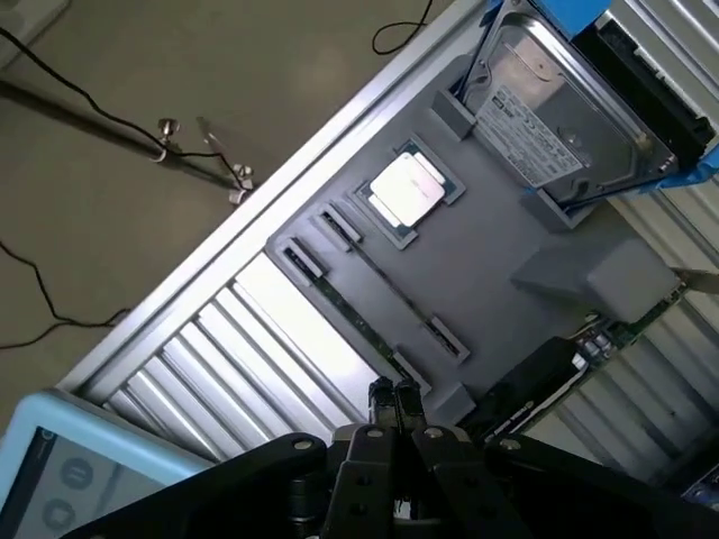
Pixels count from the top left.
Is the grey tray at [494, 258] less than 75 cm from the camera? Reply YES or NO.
YES
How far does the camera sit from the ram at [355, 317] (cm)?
31.3 cm
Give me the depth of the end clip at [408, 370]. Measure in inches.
11.9 in
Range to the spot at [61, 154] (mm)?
1214 mm
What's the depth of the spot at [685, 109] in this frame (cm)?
17.1 cm
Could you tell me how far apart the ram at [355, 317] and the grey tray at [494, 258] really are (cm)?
10.9 cm
